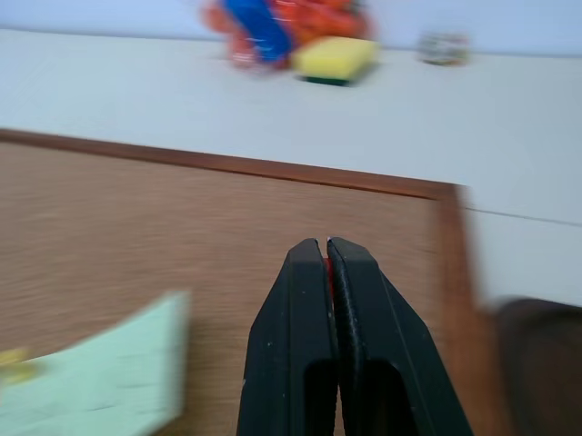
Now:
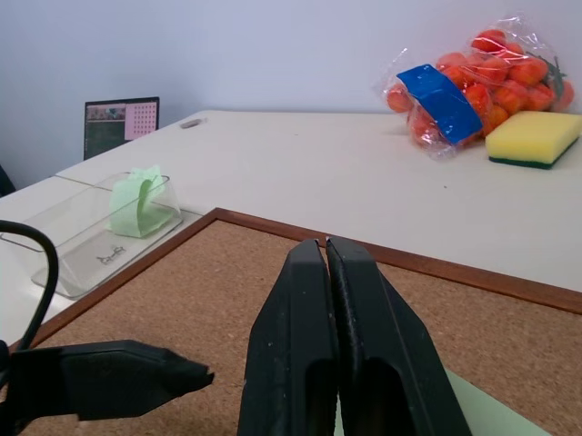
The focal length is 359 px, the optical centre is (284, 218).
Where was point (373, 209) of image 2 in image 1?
[184, 123]
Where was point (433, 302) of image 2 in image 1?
[225, 191]
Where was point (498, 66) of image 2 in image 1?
out of view
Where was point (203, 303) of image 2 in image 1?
out of view
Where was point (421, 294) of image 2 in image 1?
[215, 186]
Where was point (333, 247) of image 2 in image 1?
on the gripper
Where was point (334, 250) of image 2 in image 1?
on the gripper
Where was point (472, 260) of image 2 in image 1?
[272, 157]
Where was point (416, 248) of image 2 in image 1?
[221, 152]
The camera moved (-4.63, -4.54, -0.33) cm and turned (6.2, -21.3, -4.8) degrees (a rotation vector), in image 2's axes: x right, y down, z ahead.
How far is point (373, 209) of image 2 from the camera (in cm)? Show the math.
Match in image 1: (184, 123)
Lens distortion: small
Corrected for the turn = (184, 123) rotated by (-6.2, 21.3, 4.8) degrees = (327, 164)
Parallax in x = 327 − 373 = -46 px
Pixels from centre = 327 − 284 = 43 px
Depth = (focal length × move right − pixels from centre × move ahead) / parallax = (359 × (-4.63) − 43 × (-0.33)) / (-46) = (-1662.17 − (-14.19)) / (-46) = -1647.98 / (-46) = 35.8 cm
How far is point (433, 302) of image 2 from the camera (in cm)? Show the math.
Match in image 1: (225, 191)
Lens distortion: small
Corrected for the turn = (225, 191) rotated by (-6.2, 21.3, 4.8) degrees = (361, 231)
Parallax in x = 361 − 433 = -72 px
Pixels from centre = 361 − 284 = 77 px
Depth = (focal length × move right − pixels from centre × move ahead) / parallax = (359 × (-4.63) − 77 × (-0.33)) / (-72) = (-1662.17 − (-25.41)) / (-72) = -1636.76 / (-72) = 22.7 cm
